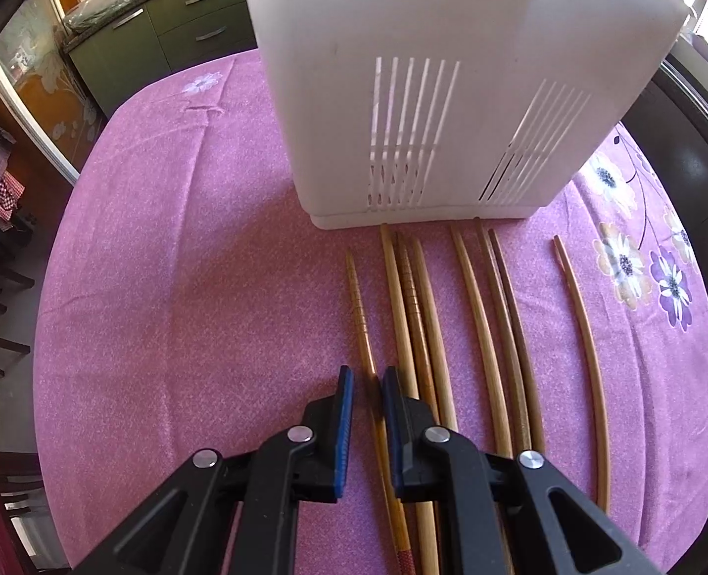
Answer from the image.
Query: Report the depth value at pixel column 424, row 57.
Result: 6.2cm
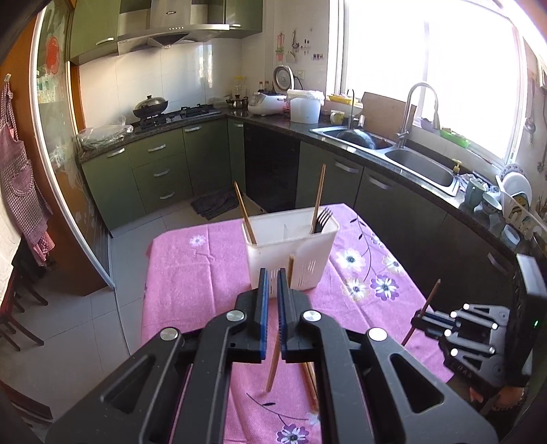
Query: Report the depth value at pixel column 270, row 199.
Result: 156.7cm
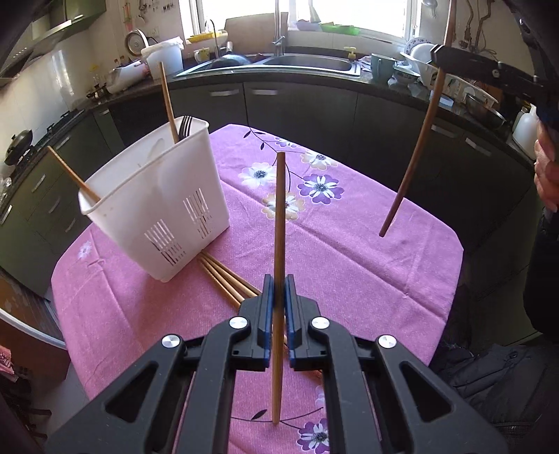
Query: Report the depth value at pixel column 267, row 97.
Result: 65.8cm
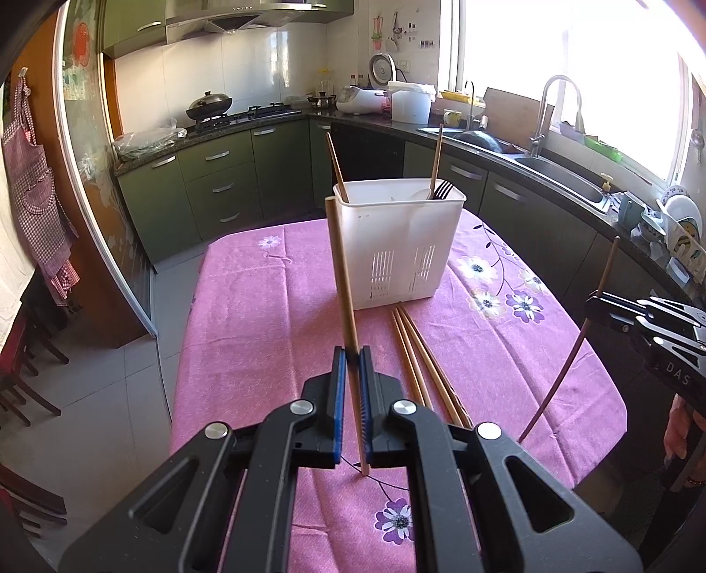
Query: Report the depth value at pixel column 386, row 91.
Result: 109.4cm
